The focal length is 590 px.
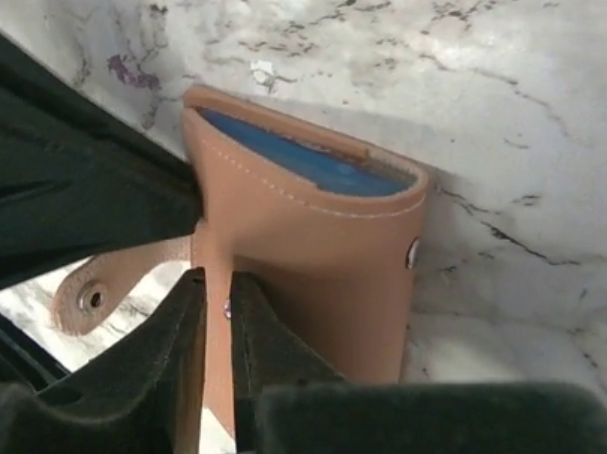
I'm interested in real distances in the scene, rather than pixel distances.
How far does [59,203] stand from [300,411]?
114 mm

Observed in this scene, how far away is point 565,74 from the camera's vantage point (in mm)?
98

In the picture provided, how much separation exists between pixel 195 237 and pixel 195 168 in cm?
2.2

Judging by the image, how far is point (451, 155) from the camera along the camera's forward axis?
118mm

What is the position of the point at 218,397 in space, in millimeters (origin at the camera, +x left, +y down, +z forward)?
(26, 51, 177)

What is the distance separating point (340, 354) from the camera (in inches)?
5.39

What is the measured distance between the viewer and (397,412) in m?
0.033

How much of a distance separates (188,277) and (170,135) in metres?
0.053

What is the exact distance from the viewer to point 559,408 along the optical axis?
0.034 metres

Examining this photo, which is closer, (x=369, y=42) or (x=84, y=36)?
(x=369, y=42)

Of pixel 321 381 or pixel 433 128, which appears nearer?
pixel 321 381

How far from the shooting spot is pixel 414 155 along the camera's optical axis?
0.124 metres

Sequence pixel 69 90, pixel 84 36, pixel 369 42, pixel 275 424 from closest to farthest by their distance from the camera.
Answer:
pixel 275 424 < pixel 369 42 < pixel 69 90 < pixel 84 36

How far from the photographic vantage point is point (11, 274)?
140 millimetres

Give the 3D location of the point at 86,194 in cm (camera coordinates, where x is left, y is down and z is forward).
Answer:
(5.2, -0.8, 13.6)

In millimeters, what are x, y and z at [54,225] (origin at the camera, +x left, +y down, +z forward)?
(61, 0, 139)

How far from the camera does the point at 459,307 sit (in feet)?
0.443

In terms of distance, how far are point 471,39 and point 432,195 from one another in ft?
0.109

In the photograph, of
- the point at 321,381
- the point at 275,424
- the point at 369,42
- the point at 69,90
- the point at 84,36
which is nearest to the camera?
the point at 275,424

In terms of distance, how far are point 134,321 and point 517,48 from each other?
0.205m

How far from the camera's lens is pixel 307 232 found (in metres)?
0.123

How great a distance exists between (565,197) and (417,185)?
0.085 ft
